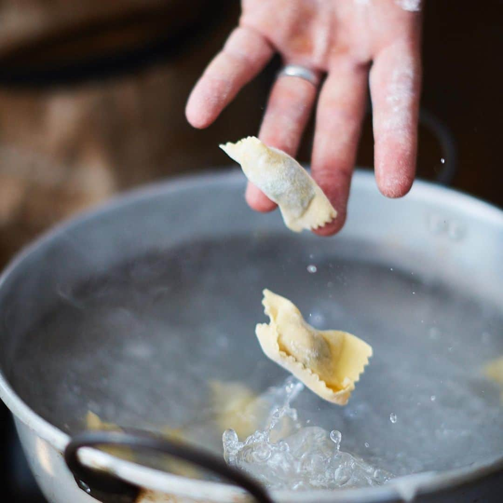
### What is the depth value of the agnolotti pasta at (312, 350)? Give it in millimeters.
Approximately 365 millimeters.

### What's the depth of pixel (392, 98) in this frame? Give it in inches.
Approximately 15.5 inches.

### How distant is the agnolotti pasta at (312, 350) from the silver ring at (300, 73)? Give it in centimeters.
Approximately 14.1 centimeters.

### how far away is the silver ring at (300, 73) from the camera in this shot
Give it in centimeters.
Approximately 43.4 centimeters.

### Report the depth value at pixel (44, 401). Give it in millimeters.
Approximately 378 millimeters.

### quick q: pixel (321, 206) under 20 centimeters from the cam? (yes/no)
No.

